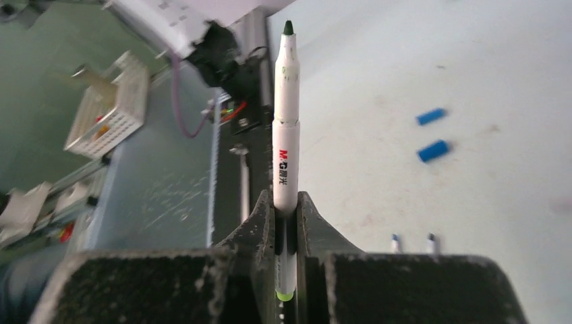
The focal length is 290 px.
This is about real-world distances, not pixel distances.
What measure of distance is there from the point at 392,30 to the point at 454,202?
30.5 cm

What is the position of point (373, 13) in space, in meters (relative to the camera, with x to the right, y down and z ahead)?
(0.151, -0.265, 0.513)

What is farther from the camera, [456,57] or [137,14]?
[137,14]

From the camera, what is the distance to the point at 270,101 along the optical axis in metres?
0.544

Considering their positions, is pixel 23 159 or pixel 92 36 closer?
pixel 92 36

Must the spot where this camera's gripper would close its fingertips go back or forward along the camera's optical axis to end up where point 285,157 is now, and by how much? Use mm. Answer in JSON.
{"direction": "back", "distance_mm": 46}

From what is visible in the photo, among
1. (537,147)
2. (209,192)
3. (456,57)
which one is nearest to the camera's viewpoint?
(537,147)

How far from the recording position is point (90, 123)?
2.761 feet

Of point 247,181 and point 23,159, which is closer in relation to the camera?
point 247,181

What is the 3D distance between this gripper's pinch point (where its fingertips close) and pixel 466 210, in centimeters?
23.6

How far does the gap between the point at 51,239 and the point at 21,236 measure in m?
0.091

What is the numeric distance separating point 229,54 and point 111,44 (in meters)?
1.155

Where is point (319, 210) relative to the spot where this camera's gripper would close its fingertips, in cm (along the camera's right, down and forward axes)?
(4.2, 4.6, 23.7)

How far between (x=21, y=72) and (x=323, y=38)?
1441 mm

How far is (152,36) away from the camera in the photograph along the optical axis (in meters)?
0.769

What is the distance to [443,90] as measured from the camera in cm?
37.2

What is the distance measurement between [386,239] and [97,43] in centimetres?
152.2

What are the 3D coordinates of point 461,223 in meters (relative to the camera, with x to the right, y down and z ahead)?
(0.175, 0.062, 0.293)

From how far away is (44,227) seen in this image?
76.7 centimetres

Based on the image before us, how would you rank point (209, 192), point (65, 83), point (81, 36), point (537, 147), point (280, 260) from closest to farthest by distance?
point (280, 260) → point (537, 147) → point (209, 192) → point (81, 36) → point (65, 83)

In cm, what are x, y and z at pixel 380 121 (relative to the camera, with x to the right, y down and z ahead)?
(12.7, -5.7, 40.1)

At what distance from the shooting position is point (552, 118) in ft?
0.963

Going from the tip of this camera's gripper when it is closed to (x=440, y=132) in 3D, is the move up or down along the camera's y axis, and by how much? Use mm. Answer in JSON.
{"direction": "up", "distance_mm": 54}

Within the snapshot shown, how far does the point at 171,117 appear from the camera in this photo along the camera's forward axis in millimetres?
715

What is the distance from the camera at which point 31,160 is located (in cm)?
147.3

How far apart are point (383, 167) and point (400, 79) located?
5.54 inches

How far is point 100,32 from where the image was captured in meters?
1.280
